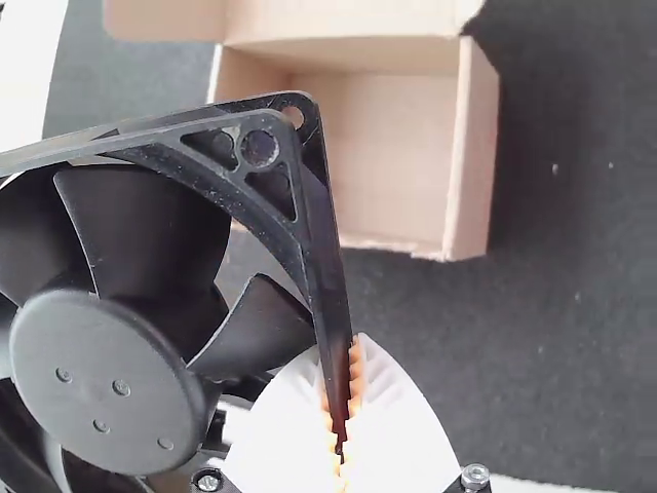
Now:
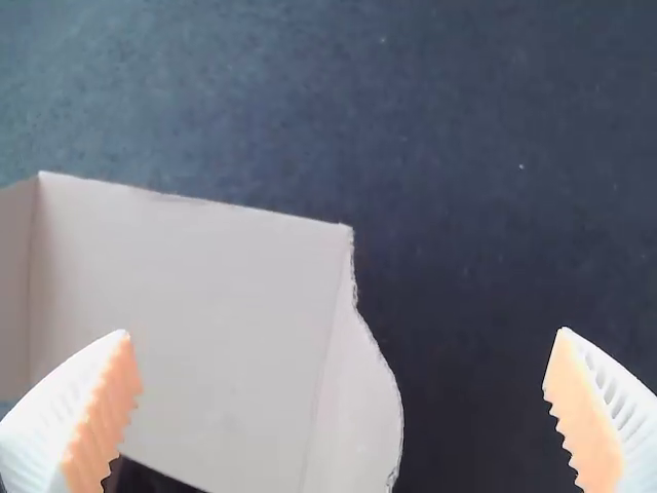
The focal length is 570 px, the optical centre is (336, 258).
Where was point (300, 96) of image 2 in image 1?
out of view
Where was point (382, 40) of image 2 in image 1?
out of view
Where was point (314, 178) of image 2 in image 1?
out of view
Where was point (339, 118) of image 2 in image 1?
out of view
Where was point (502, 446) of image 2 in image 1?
[601, 34]
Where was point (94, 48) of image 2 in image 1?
out of view
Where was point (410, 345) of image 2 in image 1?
out of view
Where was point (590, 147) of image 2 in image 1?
out of view
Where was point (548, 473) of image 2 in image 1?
[643, 54]
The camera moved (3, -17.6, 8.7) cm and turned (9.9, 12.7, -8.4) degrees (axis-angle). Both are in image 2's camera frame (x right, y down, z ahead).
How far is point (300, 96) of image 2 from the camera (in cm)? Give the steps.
Same point in image 1: out of view, so can't triangulate
Depth by eye ~ 35.6 cm
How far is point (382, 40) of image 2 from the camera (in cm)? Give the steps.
Same point in image 1: out of view, so can't triangulate
Depth by eye ~ 35.1 cm
